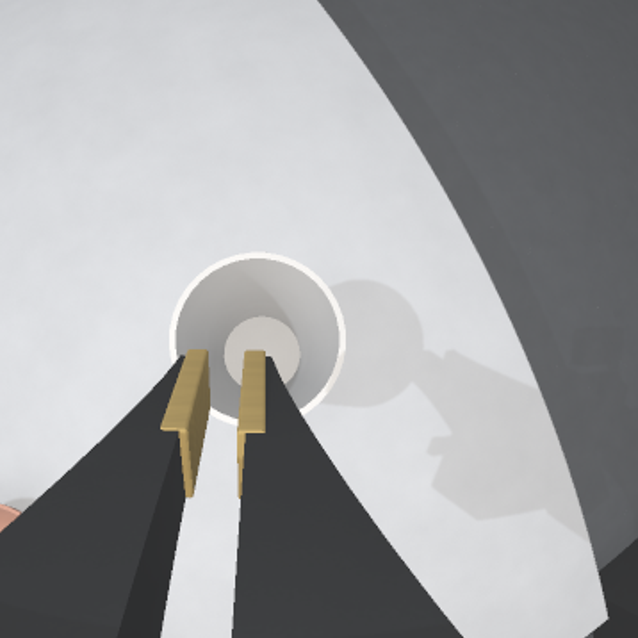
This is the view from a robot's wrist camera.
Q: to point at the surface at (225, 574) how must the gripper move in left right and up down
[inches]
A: 0.6 to the left and 8.2 down
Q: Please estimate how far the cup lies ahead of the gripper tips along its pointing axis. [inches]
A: 6.8
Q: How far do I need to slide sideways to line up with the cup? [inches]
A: 0.3 to the right
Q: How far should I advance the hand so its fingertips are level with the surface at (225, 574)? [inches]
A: 3.4
